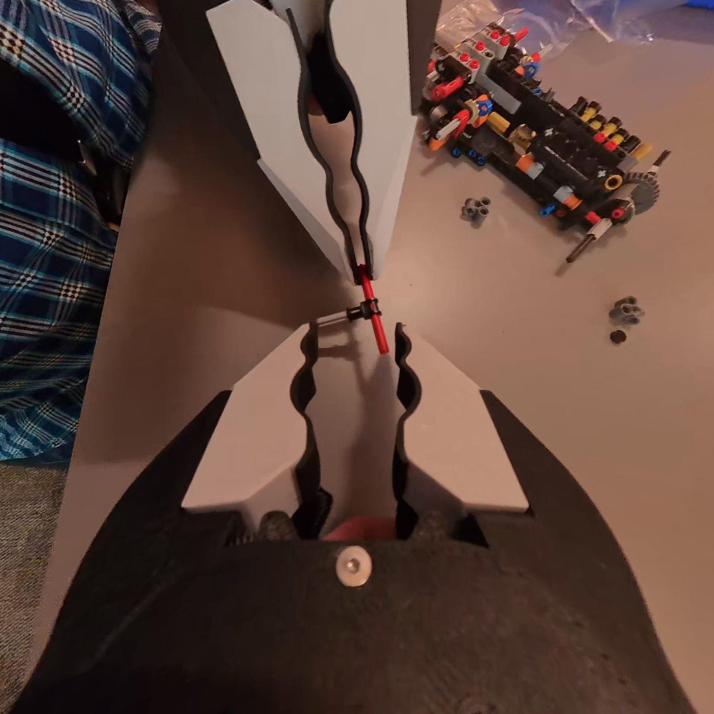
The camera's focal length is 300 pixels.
So is the point at (28, 71) further from the camera than 25 centimeters, would you say?
A) Yes
B) No
B
What's the camera's distance to the point at (635, 442)?
A) 9.0 centimeters
B) 16.7 centimeters
B
Estimate the distance between the camera and the point at (503, 569).
A) 4.9 centimeters
B) 10.1 centimeters
A
